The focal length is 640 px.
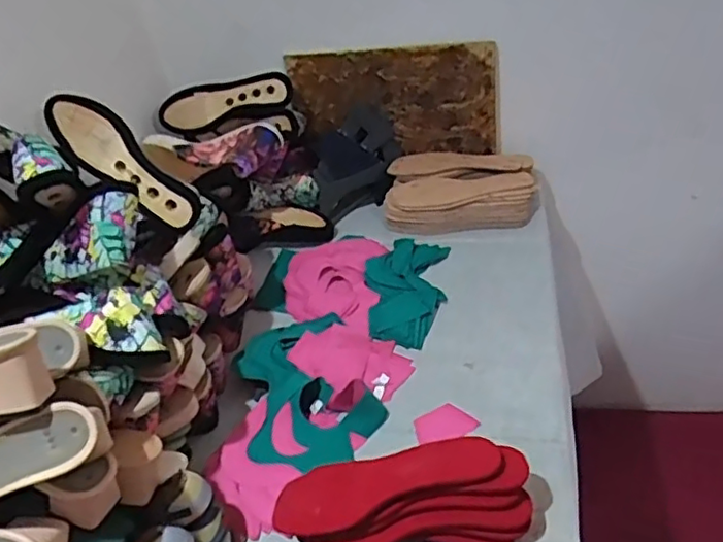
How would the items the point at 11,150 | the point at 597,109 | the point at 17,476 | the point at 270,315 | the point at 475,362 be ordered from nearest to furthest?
the point at 17,476 → the point at 11,150 → the point at 597,109 → the point at 475,362 → the point at 270,315

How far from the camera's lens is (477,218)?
1065mm

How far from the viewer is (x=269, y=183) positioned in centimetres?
113.2

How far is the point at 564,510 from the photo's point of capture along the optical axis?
0.685 m

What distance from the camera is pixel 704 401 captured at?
59.44 inches

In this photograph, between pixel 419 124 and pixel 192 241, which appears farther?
pixel 419 124

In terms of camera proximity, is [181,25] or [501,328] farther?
[181,25]

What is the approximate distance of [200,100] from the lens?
111.0 cm

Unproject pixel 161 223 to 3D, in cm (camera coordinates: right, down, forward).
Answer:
(-25.0, -6.0, 82.2)

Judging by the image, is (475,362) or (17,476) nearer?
(17,476)

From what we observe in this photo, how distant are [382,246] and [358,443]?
0.384m

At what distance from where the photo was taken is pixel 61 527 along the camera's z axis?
1.973 ft

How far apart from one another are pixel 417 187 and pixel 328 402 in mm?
450

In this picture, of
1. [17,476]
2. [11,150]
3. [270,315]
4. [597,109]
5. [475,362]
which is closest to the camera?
[17,476]

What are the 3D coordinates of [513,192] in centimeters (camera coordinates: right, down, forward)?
(25.5, -13.2, 106.2)

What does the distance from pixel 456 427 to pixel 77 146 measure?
60.0 centimetres

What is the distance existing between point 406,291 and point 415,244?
12.5cm

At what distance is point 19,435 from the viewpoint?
55.3 cm

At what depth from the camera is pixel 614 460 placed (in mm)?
1372

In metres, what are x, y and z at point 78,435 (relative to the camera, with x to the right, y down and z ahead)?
(-0.238, 0.139, 0.557)

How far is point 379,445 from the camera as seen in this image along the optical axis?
2.609 feet

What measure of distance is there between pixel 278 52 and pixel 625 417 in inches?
46.21

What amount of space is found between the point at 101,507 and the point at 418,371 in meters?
0.422
